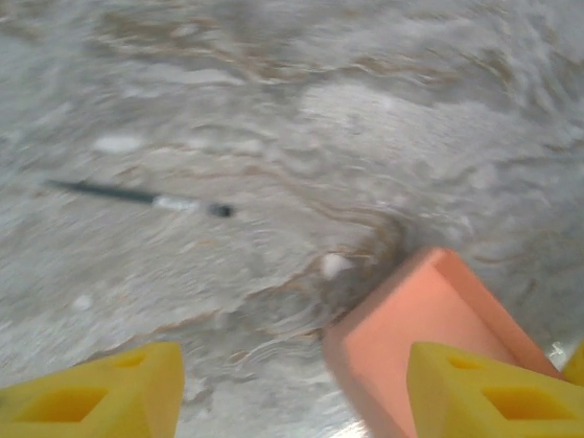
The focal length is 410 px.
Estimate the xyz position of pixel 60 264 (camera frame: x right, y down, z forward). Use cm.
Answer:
(-16.3, 3.2, 28.5)

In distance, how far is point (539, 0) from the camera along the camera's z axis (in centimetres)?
32.0

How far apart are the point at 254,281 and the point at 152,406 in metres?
0.22

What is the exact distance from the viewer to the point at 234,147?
29.7 centimetres

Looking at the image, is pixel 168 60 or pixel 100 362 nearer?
pixel 100 362

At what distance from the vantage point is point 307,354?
296mm

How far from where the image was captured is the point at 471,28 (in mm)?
315

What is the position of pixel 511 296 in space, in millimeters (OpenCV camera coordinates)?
(166, 58, 310)

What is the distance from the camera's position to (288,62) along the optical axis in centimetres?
30.3

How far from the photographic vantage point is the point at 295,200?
0.983 feet

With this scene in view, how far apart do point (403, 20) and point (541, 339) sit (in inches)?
10.41

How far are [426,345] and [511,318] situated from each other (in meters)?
0.24

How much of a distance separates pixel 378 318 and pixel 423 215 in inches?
3.25

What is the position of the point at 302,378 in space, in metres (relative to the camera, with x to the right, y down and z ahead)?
(0.007, 0.114, 0.295)

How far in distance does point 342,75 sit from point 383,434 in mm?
263

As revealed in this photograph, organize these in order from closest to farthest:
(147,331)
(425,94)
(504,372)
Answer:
(504,372) < (147,331) < (425,94)

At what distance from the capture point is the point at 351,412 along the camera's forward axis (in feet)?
0.97

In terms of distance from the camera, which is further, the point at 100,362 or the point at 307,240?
the point at 307,240

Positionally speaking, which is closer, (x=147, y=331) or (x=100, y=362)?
(x=100, y=362)

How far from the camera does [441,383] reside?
7.4cm

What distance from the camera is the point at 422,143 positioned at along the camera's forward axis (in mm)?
308

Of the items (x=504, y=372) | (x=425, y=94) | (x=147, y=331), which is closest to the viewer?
(x=504, y=372)

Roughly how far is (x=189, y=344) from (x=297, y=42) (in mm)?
234
